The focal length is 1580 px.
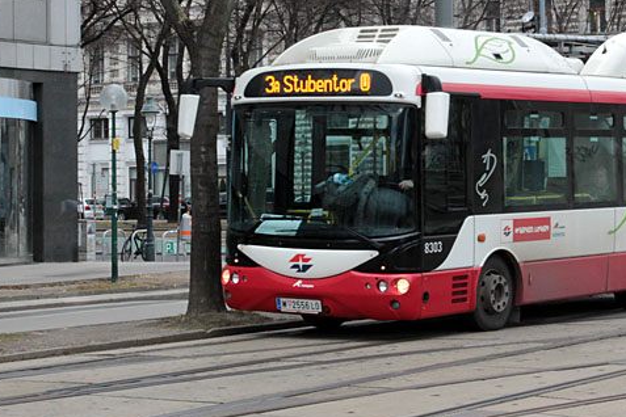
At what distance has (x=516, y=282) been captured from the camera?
18.0m

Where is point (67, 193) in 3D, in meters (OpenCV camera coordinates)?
(-5.27, -0.32, 33.99)

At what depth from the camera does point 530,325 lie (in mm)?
18473

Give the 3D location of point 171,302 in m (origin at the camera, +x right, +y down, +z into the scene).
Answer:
(-2.19, 1.45, 24.46)

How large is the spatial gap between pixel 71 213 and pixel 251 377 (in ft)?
69.1

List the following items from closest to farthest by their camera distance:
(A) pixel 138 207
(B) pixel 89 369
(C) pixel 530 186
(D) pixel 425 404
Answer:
(D) pixel 425 404, (B) pixel 89 369, (C) pixel 530 186, (A) pixel 138 207

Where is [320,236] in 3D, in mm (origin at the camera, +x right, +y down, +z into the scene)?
(82, 293, 16430)

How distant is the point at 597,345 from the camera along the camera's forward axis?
15.8 m

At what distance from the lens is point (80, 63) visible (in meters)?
34.9

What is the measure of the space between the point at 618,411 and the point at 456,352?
4.30m

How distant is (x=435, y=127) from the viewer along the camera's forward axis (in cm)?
1601

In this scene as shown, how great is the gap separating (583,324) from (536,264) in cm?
107

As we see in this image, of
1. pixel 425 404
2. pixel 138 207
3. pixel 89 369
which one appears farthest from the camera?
pixel 138 207

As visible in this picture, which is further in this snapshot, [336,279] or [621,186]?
[621,186]

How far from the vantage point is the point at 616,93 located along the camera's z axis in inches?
775

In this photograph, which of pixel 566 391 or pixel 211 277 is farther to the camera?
pixel 211 277

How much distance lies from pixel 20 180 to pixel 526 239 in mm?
17698

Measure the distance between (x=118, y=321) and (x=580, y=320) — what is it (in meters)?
5.63

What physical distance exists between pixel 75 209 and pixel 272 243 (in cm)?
1750

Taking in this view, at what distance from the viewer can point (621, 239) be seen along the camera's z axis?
1965cm

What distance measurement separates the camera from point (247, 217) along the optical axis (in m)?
17.0

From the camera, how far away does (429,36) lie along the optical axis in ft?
56.1

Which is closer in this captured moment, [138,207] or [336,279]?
[336,279]
